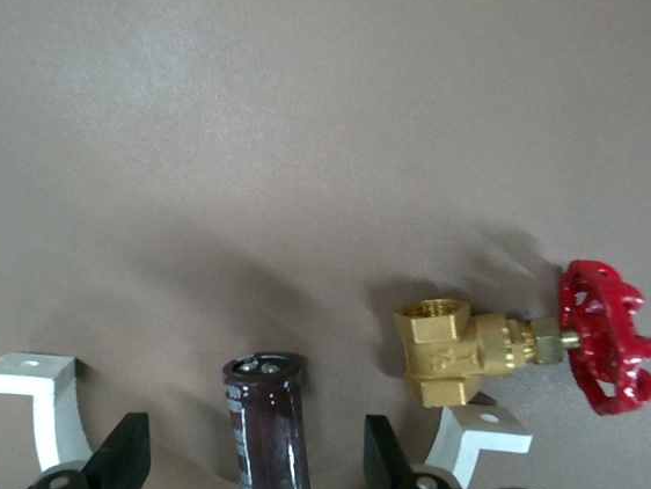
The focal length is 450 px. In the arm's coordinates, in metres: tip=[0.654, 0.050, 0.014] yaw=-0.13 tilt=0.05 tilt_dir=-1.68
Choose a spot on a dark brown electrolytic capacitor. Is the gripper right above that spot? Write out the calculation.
Dark brown electrolytic capacitor: pixel (269, 458)
Spot straight below the gripper: (255, 445)
Gap right in the image ≈ 0.004 m
Gap up in the image ≈ -0.001 m
Image right, in the arm's axes = (cos(yaw), sin(yaw)) = (cos(-0.13), sin(-0.13)) = (0.992, -0.130)
Image up, in the arm's axes = (-sin(yaw), cos(yaw)) = (0.130, 0.992)
Move = gap right · image right + gap up · image up = 0.004 · (0.992, -0.130) + (-0.001) · (0.130, 0.992) = (0.004, -0.002) m
Goal = tip + move = (0.654, 0.050) + (0.004, -0.002) = (0.658, 0.048) m
Distance to move = √(0.004² + (-0.002)²) = 0.004 m
Lined up (within 0.02 m)? 0.004 < 0.02, so yes
